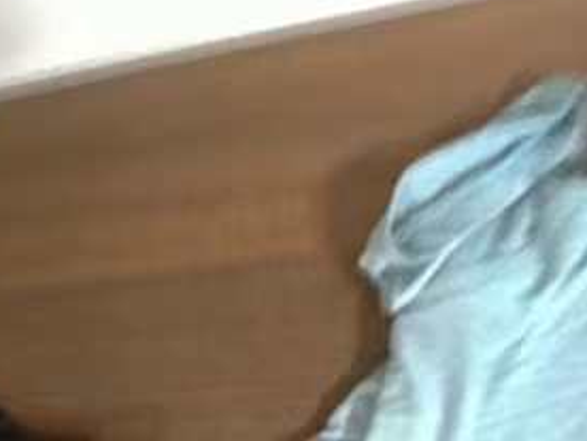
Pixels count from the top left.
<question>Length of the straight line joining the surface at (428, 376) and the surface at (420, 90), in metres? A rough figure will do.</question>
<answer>0.17 m.</answer>
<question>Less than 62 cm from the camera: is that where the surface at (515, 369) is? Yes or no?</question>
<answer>Yes.</answer>
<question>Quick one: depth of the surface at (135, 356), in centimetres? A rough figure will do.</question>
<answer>42 cm.</answer>
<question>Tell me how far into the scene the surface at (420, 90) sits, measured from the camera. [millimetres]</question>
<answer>443 mm.</answer>
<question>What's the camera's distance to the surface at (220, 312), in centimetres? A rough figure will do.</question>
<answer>42 cm.</answer>
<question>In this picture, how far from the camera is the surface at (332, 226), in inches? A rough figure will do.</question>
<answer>17 in.</answer>
